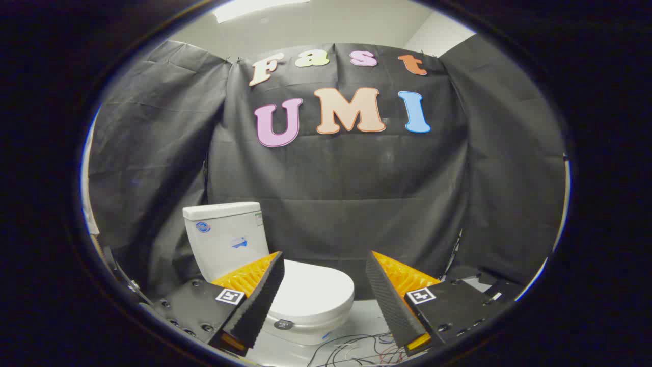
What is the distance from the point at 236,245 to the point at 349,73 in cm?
111.2

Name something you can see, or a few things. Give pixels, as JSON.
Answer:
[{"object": "white toilet", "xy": [305, 300]}]

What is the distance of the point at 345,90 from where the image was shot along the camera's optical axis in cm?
73.6

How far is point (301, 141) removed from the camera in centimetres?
81.6

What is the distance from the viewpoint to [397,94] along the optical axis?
2.331ft

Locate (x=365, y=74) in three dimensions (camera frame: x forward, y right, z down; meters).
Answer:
(0.714, 0.210, -0.757)

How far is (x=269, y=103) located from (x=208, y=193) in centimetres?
73.8

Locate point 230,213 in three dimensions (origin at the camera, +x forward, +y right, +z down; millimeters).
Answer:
(523, -357, 98)

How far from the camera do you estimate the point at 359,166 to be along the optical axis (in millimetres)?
790

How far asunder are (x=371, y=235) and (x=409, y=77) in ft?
3.53

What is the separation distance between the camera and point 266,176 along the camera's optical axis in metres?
0.85

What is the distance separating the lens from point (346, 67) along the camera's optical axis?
0.72 metres

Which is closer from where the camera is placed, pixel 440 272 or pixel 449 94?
pixel 449 94

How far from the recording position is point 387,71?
69.4cm

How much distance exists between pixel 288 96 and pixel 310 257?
105.8 centimetres

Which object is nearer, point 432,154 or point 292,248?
point 432,154

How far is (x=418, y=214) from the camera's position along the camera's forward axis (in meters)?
0.78

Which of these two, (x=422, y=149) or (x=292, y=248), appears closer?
(x=422, y=149)
